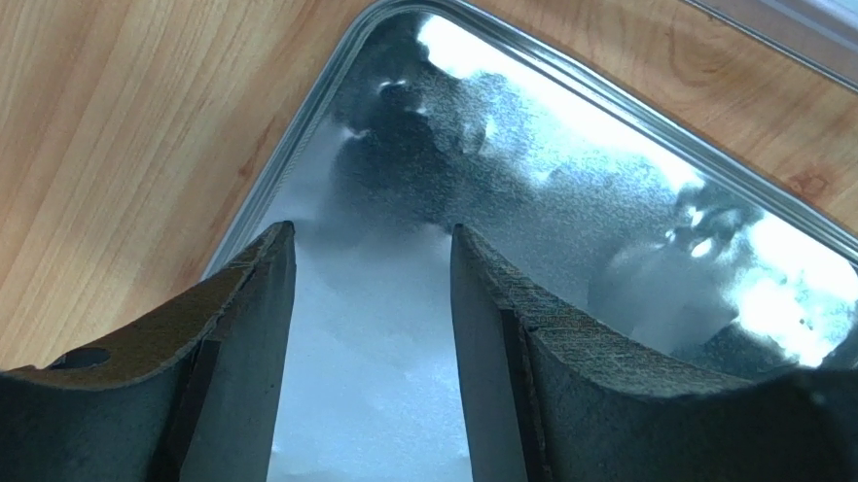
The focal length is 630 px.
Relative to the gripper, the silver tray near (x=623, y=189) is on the right.
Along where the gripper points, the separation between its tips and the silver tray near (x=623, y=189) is 1 inch.
